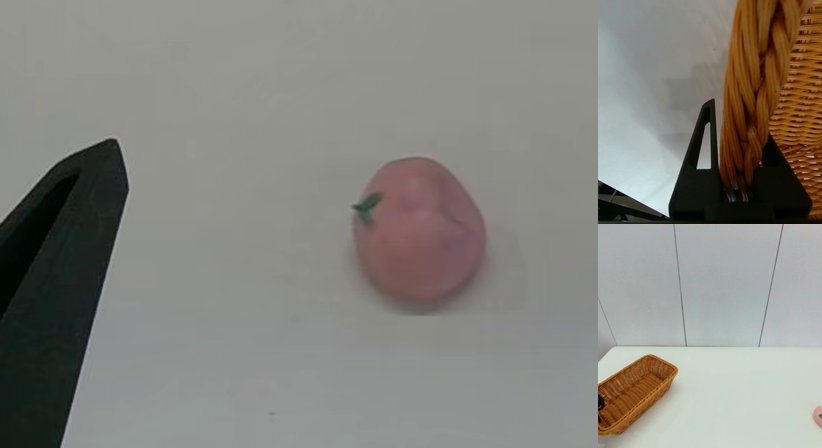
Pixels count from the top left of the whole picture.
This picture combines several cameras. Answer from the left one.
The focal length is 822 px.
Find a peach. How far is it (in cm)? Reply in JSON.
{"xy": [421, 228], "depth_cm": 43.9}
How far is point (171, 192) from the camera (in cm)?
53.7
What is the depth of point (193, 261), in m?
0.493
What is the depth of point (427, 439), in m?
0.402
